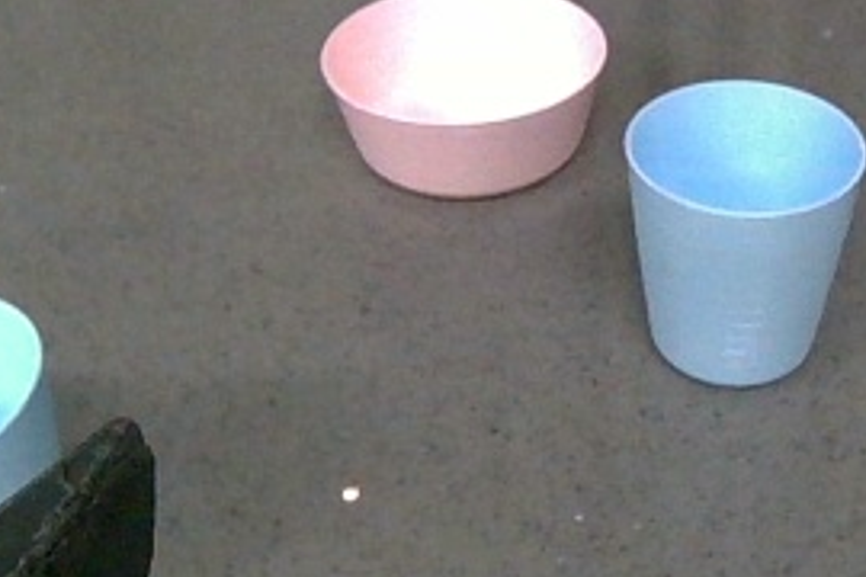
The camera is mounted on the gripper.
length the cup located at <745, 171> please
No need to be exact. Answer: 4 inches
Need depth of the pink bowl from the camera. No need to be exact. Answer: 23 inches
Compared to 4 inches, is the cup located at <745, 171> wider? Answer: nope
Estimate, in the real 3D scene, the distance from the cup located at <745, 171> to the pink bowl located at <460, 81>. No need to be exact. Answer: 7 inches
